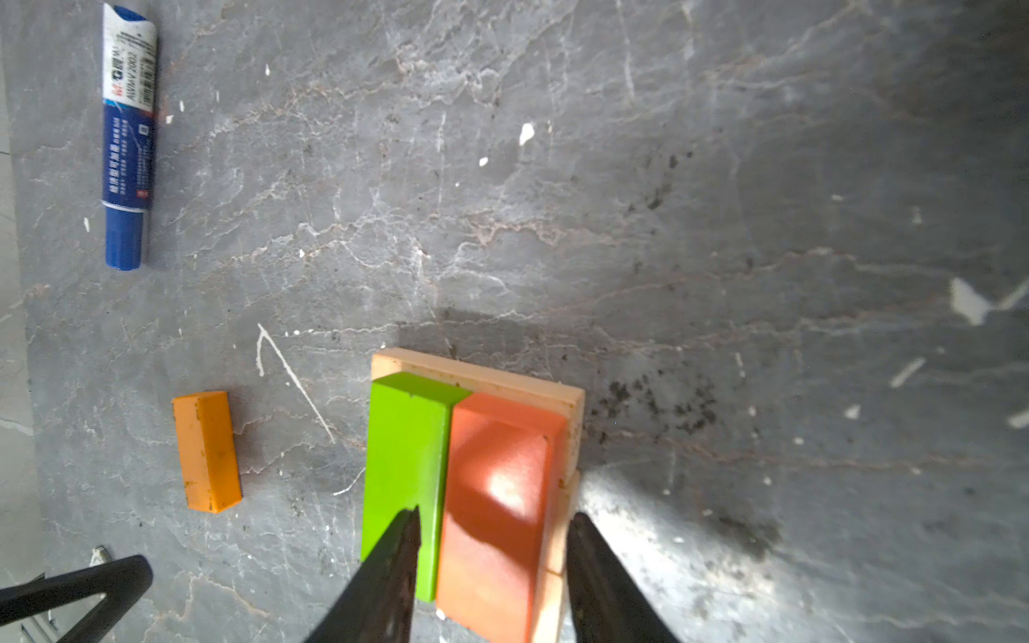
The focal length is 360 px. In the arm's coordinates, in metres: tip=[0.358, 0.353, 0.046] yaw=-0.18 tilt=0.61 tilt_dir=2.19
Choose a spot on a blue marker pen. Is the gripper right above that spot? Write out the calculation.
Blue marker pen: pixel (127, 140)
Spot straight below the gripper: (492, 523)
Offset right in the picture ~ -0.228 m
Offset up in the picture ~ 0.139 m
Picture right, in the arm's axes = (cos(yaw), sin(yaw)) = (cos(-0.18), sin(-0.18)) = (0.984, -0.179)
Picture up, in the arm's axes = (-sin(yaw), cos(yaw)) = (0.179, 0.984)
Move = offset right * picture right + offset up * picture up = -0.228 * (0.984, -0.179) + 0.139 * (0.179, 0.984) = (-0.199, 0.178) m
Target = tip + move = (0.358, 0.353) + (-0.199, 0.178) = (0.159, 0.531) m
Length of the move = sqrt((-0.199)**2 + 0.178**2) = 0.267 m
Lined up (within 0.02 m)? 0.267 >= 0.02, so no
